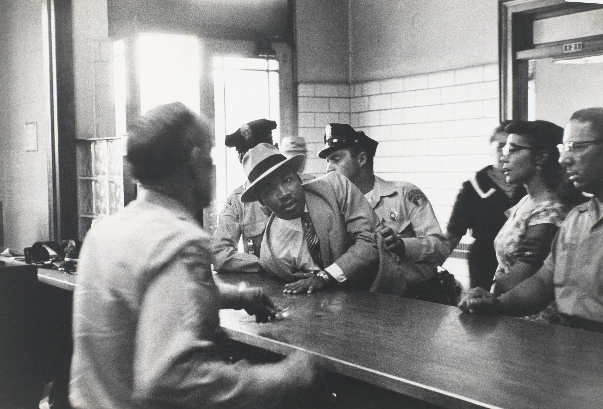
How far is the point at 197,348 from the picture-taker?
1.29 m

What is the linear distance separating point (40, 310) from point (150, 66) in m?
2.46

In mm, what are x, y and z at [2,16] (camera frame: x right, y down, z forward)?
(-2378, -1497, 4906)

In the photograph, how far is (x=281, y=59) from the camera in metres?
6.36

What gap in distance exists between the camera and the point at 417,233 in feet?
12.0

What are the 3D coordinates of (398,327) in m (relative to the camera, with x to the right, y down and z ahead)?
(0.34, 0.43, 2.19)

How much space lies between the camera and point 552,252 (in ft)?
7.84

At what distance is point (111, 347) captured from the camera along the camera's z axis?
1.36 meters

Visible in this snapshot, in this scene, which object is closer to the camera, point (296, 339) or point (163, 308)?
point (163, 308)

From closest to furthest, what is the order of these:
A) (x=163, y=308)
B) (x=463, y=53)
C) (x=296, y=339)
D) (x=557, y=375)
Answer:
(x=163, y=308)
(x=557, y=375)
(x=296, y=339)
(x=463, y=53)

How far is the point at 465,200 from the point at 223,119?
9.12 ft

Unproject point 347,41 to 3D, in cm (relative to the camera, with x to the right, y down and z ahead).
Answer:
(51, -178, 677)

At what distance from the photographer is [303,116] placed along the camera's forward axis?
6.43 meters

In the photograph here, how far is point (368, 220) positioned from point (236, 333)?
44.1 inches

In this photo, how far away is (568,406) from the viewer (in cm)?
140

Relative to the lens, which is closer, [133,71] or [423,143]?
[133,71]

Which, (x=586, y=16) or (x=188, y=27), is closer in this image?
(x=586, y=16)

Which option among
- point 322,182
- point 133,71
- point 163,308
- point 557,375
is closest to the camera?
point 163,308

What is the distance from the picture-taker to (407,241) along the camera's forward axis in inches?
135

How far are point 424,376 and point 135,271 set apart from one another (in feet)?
2.69

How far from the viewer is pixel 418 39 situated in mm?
6008

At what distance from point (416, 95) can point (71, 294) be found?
3680 mm

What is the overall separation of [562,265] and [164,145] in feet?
5.22
